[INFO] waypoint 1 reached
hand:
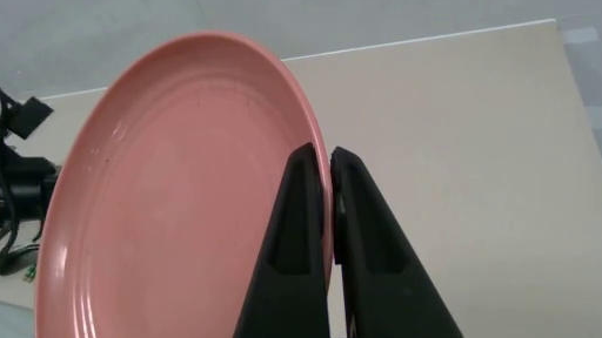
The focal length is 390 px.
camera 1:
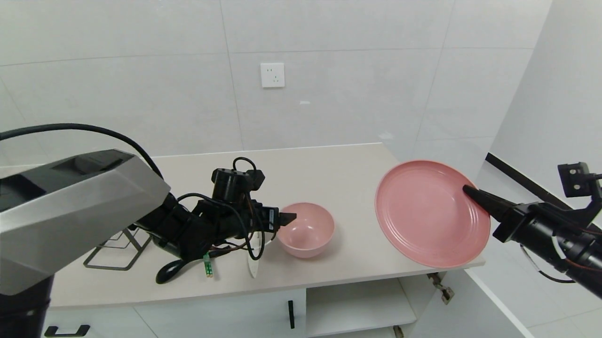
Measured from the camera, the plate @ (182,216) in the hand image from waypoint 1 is 16.0cm away.
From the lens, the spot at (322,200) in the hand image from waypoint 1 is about 10.3cm away.
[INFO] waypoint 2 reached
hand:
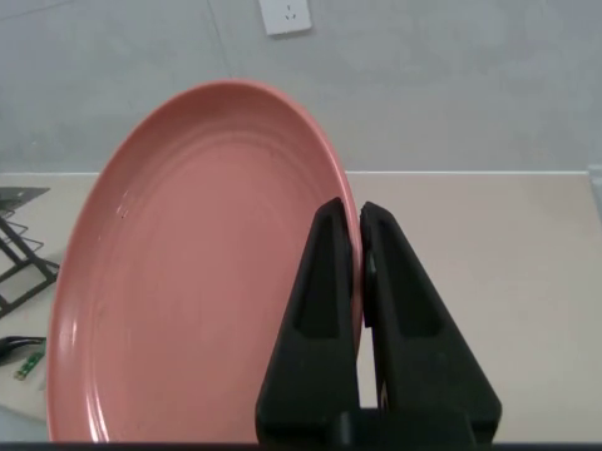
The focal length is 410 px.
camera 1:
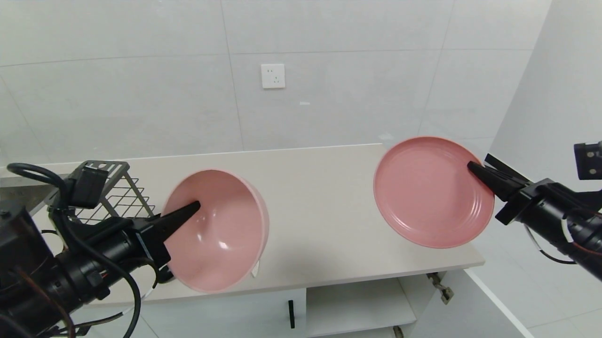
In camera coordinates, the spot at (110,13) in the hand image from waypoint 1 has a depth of 86.0cm.
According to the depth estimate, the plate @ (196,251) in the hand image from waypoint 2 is 16.7cm from the camera.
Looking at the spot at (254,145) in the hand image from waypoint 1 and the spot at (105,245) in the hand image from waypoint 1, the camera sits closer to the spot at (254,145) in the hand image from waypoint 1.
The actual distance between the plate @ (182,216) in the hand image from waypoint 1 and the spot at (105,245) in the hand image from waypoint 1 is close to 4.6cm.
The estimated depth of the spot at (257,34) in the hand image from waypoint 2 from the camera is 72.7cm.
